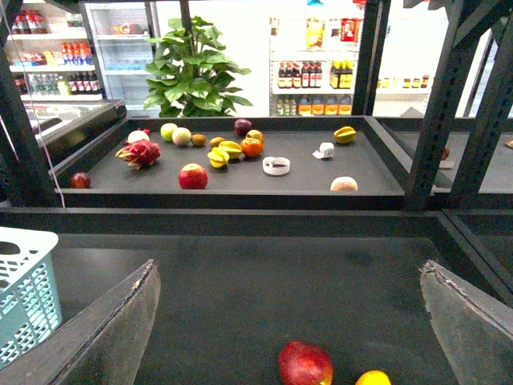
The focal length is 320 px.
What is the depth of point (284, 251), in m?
0.781
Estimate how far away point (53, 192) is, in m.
0.896
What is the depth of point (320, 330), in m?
0.585
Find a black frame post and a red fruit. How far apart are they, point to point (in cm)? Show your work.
Black frame post: at (378, 20), depth ≈ 157.7 cm
Red fruit: at (305, 364), depth ≈ 47.4 cm
Offset across the image ≈ 124.9 cm
Depth offset = 157.7 − 47.4 = 110.3 cm
Total distance = √(offset across the image² + depth offset²) = √(124.9² + 110.3²) = 166.6 cm
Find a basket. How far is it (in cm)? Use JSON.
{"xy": [30, 316], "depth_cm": 51.4}
